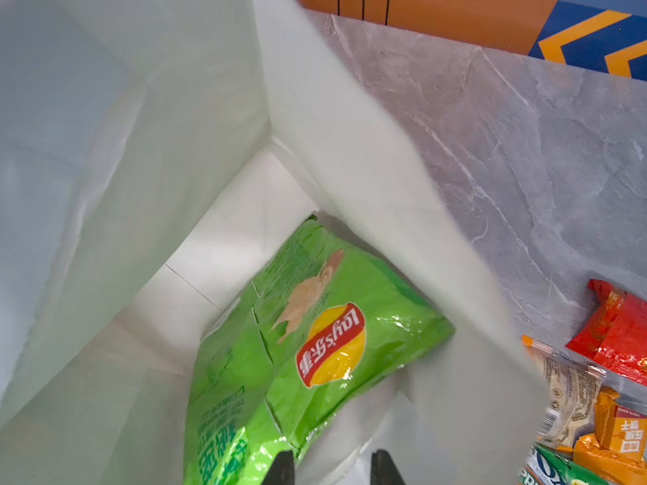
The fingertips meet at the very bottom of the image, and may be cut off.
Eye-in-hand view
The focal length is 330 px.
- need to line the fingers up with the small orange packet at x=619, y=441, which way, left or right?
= right
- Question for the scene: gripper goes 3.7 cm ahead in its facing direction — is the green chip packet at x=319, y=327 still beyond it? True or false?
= true
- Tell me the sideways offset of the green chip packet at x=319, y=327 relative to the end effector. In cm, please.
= 0.4 to the left
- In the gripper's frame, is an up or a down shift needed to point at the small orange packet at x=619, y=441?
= down
